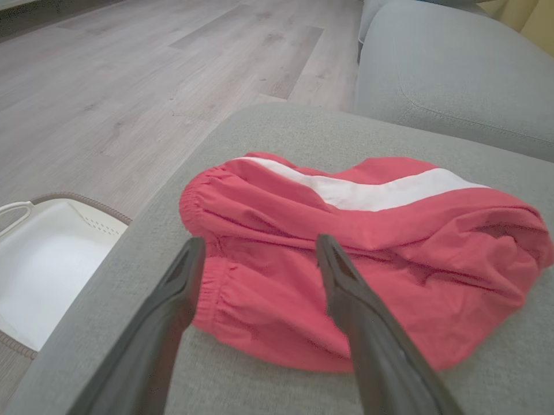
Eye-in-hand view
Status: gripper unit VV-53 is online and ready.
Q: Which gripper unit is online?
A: Gripper unit VV-53 is online.
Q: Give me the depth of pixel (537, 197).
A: 11.6 inches
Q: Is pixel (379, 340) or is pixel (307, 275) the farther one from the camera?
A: Pixel (307, 275)
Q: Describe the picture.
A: Two dark gripper fingers reach over a crumpled red and white garment on a grey cushioned surface, with a wood-look floor and a white face mask nearby.
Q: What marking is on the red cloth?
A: It has a white stripe running along it.
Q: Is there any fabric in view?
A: Yes, a piece of red fabric lies in front of the gripper.
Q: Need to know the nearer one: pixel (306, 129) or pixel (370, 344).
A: Pixel (370, 344)
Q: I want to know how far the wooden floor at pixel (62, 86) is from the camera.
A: 42.5 inches
